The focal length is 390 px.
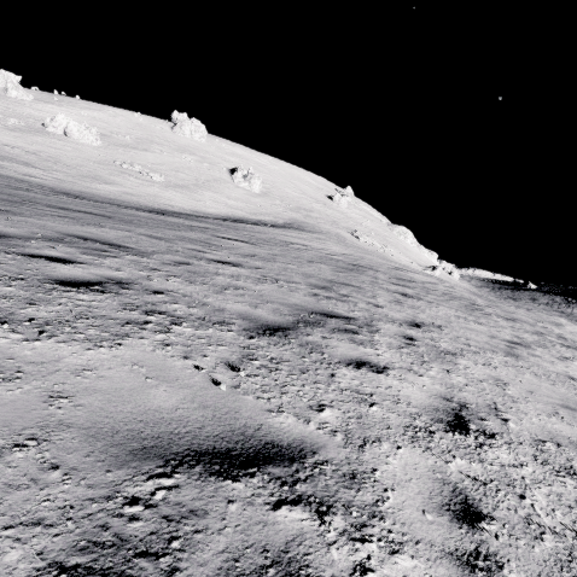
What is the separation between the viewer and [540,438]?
12.5 feet

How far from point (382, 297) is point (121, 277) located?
21.4 ft

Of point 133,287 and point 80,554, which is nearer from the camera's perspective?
point 80,554

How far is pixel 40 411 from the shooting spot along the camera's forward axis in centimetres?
201

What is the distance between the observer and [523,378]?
20.1 feet

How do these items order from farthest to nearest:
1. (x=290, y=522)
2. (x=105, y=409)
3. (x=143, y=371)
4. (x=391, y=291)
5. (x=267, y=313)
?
1. (x=391, y=291)
2. (x=267, y=313)
3. (x=143, y=371)
4. (x=105, y=409)
5. (x=290, y=522)

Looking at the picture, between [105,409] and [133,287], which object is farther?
[133,287]

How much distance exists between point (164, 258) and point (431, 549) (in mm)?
6114

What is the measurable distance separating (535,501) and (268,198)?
2469 inches

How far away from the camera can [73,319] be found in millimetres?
3259

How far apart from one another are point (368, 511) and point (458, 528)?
55 cm

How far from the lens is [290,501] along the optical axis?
6.10ft

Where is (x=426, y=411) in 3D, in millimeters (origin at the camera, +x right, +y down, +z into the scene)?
(1282, 1144, 3538)

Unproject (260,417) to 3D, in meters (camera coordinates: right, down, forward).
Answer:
(-0.19, 0.87, 2.55)

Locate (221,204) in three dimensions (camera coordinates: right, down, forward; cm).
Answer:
(-843, -1041, 4911)

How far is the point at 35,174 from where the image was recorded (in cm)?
3240

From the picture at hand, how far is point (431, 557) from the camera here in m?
1.80

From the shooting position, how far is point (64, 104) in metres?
67.6

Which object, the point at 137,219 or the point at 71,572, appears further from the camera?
the point at 137,219

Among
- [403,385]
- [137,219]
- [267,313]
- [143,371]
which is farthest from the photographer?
[137,219]

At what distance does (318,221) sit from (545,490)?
57.6 meters

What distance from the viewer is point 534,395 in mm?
5342

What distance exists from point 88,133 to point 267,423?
2342 inches
